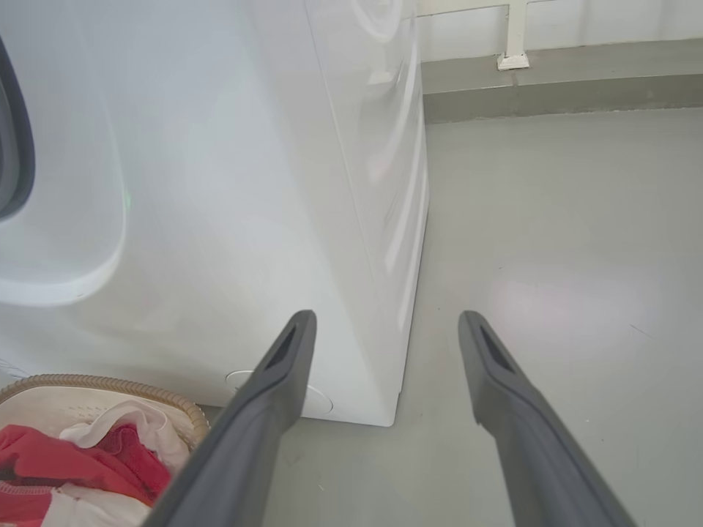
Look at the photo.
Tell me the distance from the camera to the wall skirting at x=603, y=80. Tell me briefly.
Close to 31.7 in.

